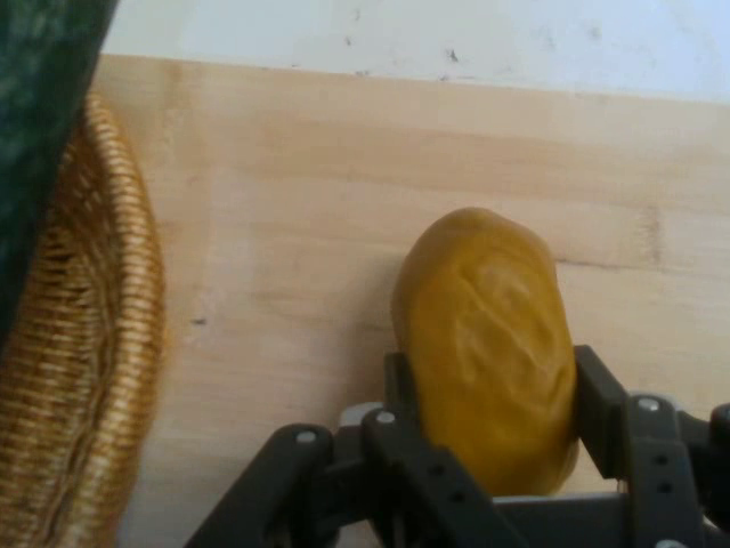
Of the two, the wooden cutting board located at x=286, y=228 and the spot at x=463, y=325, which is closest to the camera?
The spot at x=463, y=325.
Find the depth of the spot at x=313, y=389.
9.3 inches.
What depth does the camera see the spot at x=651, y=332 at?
9.4 inches.
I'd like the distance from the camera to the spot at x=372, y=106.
10.7 inches.
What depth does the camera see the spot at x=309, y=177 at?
10.4 inches.
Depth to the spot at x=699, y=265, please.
9.7 inches.
